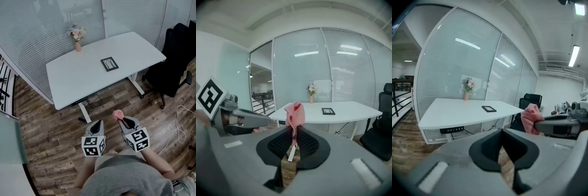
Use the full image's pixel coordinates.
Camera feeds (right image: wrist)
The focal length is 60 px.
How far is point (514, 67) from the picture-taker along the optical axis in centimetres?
133.1

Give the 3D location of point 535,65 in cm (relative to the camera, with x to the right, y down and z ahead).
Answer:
(230.3, -174.6, 218.4)

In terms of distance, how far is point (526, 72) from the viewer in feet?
5.845

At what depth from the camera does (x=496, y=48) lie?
0.923m

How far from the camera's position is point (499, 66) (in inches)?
42.07

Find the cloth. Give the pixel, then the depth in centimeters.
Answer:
(531, 118), 11.4 centimeters

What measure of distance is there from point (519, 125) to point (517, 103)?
0.896m

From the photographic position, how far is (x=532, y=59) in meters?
1.863

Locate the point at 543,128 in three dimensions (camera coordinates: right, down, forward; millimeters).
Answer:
(115, 70, 85)

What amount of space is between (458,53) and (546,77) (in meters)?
4.213

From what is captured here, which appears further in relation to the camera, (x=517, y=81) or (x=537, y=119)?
(x=517, y=81)

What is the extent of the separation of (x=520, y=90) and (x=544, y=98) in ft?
7.243

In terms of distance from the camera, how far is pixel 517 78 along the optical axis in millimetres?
1512

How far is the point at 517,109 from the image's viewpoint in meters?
0.859

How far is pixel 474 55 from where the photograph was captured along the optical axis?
0.783 metres

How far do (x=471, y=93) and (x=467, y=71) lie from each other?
13.12 inches

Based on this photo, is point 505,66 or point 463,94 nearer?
point 463,94
